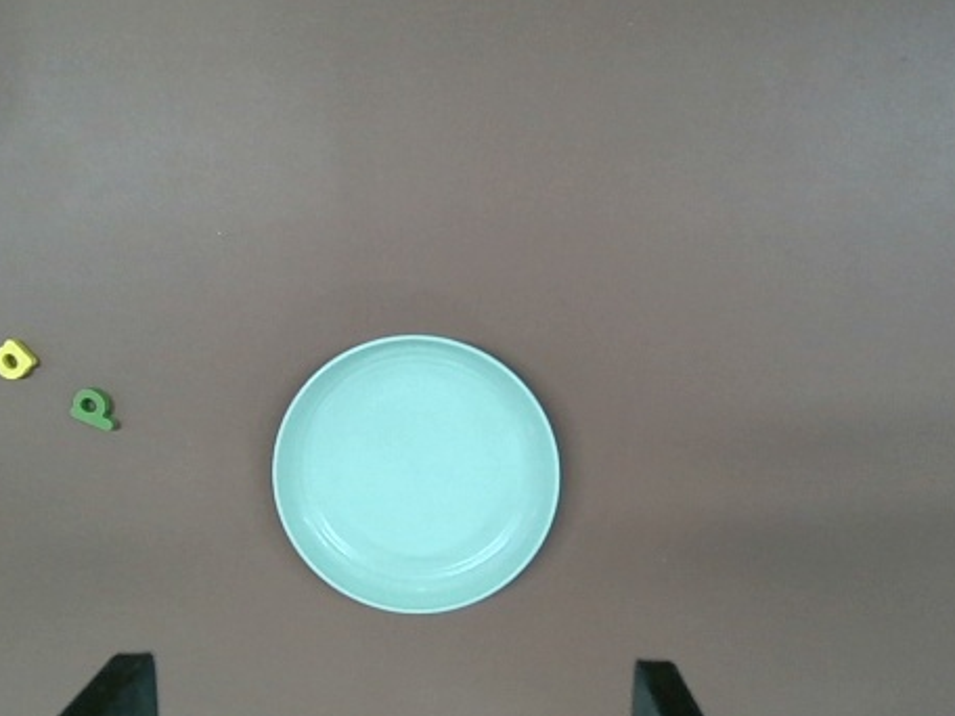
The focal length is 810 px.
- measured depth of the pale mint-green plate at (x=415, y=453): 57.9 centimetres
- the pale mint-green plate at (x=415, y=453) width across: 19.8 centimetres
